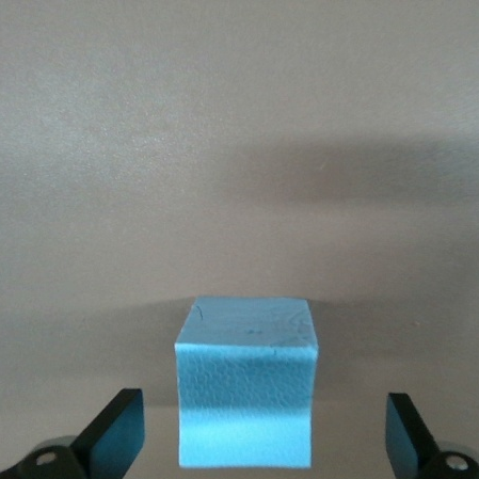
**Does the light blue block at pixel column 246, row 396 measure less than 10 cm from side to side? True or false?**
True

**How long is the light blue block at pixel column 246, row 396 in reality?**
7.9 cm

